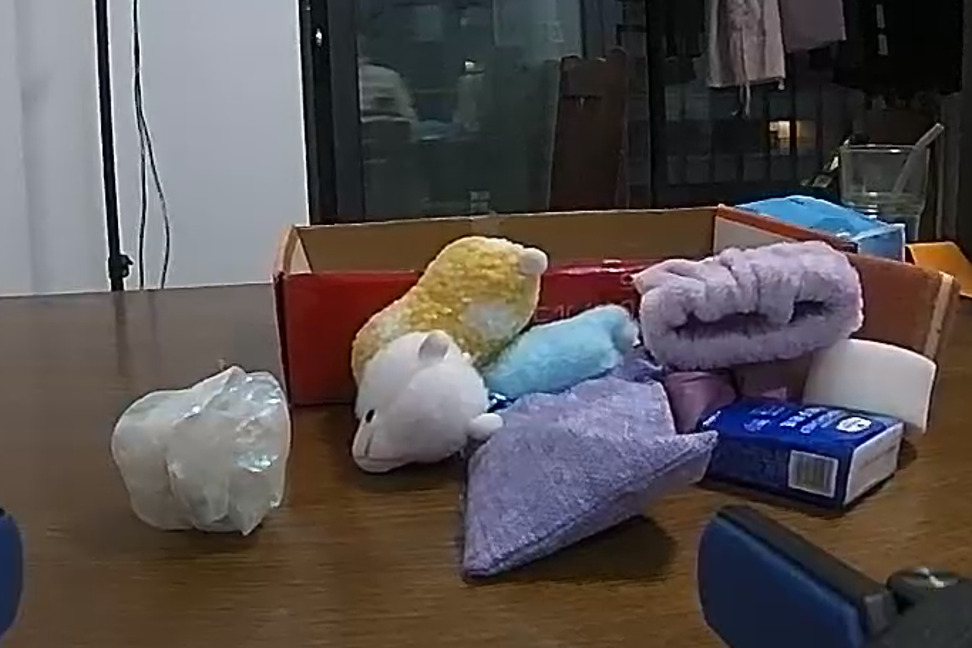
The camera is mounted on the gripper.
Swinging the camera right or left would put the cardboard box near (910,302) closer to the centre of view. Which is it?
Answer:
right
If the goal is to get the blue tissue pack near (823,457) nearer the photo's vertical midline, should I tap its left or right side?
Answer:
right
Does the lilac cloth near (767,302) come before or after the image centre in a left-to-right scan?
Answer:
after
